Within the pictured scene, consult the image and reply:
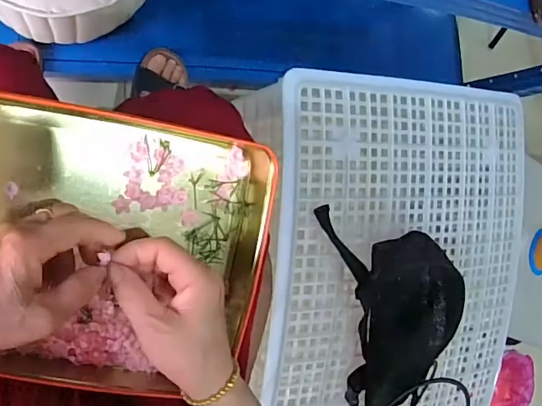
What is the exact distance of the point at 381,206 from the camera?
26.45 inches

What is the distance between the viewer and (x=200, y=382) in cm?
31.3

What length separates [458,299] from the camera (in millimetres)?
612

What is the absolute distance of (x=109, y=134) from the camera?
0.360 meters

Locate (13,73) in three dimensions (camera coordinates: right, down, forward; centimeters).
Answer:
(-21.4, -11.0, 37.4)

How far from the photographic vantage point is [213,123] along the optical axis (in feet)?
1.584

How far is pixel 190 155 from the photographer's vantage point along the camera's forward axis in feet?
1.282

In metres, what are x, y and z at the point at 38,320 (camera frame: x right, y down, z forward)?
(-0.129, 0.071, 0.264)

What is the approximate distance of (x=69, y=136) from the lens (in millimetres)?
349

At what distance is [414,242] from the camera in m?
0.619

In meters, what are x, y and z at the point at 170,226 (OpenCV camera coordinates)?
(-0.079, 0.019, 0.392)

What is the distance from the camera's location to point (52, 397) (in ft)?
1.062
